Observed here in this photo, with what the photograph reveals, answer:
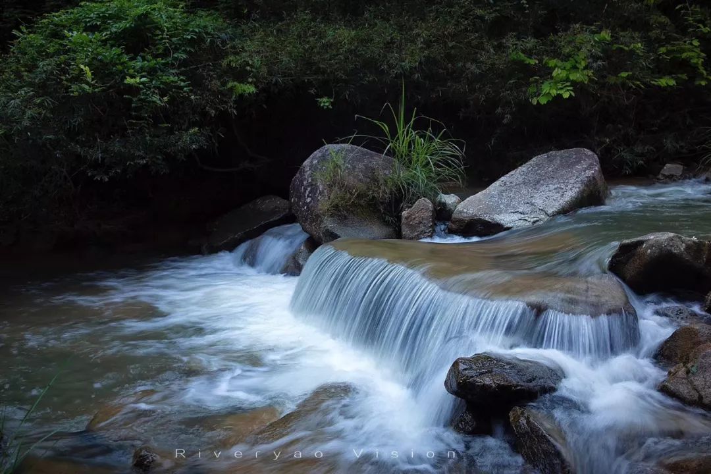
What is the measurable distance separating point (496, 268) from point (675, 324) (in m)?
1.28

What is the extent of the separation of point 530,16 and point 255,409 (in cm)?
729

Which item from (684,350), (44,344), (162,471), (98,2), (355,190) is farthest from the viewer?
(98,2)

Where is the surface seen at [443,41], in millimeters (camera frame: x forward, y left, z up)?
(8695, -1222, 2713)

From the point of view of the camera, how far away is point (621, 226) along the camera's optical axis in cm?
573

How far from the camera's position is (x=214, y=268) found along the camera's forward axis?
7.79 metres

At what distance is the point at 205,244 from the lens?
8.55 meters

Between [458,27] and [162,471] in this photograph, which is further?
[458,27]

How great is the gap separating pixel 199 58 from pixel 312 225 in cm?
284

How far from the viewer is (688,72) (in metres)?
8.80

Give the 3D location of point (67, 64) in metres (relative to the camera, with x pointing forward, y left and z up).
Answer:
(7.28, 3.35, 2.00)

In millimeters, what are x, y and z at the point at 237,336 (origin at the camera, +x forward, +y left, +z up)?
(5340, 1009, -846)

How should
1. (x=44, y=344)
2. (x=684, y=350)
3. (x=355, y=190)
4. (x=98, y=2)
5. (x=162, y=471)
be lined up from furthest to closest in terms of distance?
(x=98, y=2) → (x=355, y=190) → (x=44, y=344) → (x=684, y=350) → (x=162, y=471)

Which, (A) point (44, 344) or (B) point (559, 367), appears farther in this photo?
(A) point (44, 344)

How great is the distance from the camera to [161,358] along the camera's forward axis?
483 centimetres

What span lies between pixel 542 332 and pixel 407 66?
531 centimetres

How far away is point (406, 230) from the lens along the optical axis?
664cm

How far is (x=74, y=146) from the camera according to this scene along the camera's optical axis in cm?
706

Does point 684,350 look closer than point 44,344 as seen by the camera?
Yes

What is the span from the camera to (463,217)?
21.5ft

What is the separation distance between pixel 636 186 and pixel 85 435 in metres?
6.93

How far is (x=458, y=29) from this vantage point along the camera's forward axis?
8750 millimetres

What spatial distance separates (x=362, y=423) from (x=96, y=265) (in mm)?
5404
